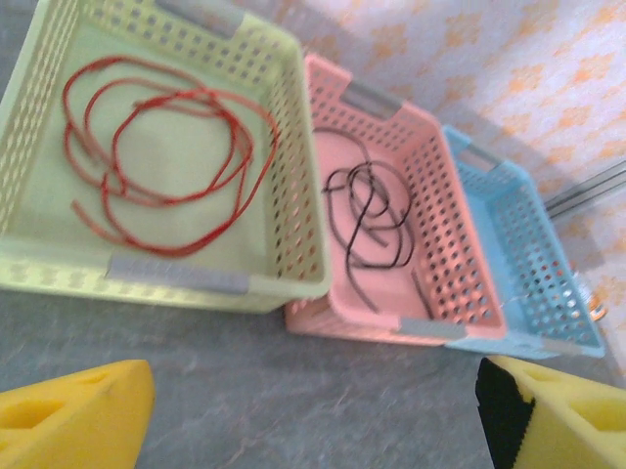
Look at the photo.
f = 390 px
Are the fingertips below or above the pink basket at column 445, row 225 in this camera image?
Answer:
below
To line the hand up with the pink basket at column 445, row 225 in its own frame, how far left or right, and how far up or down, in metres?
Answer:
0.156 metres right, 0.116 metres down
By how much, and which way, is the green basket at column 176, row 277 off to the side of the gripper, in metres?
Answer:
0.076 metres left
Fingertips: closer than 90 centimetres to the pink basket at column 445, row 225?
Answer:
yes
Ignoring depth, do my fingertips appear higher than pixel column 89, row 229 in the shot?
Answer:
no
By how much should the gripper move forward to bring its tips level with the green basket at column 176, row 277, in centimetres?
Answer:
11.2 centimetres
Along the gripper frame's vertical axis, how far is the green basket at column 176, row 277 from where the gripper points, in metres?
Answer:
0.042 metres down
